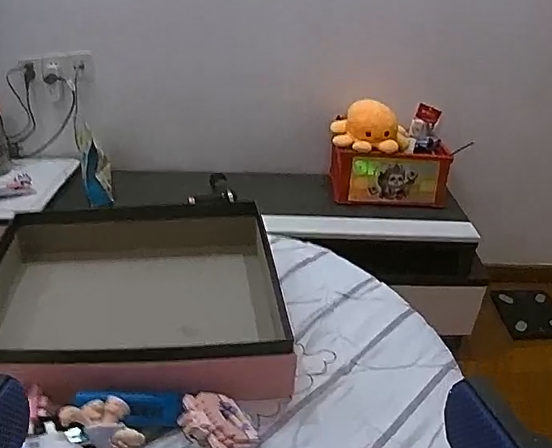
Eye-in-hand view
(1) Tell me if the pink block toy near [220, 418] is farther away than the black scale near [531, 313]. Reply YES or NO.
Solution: NO.
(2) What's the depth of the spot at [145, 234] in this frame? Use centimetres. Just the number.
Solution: 54.3
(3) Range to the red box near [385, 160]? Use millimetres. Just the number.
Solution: 1315
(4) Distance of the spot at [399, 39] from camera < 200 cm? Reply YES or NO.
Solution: YES.
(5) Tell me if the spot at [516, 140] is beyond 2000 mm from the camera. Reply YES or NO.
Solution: NO.
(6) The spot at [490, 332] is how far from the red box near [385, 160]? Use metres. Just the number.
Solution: 0.687
